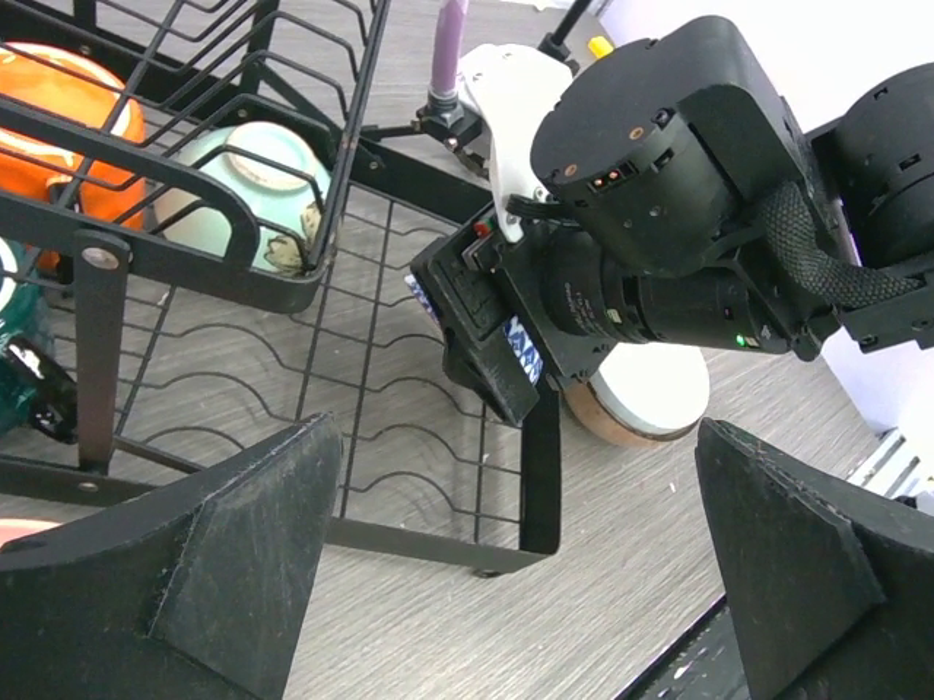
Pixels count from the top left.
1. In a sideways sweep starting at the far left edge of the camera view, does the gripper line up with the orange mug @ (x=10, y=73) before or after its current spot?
before
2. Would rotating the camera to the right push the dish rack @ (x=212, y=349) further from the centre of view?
yes
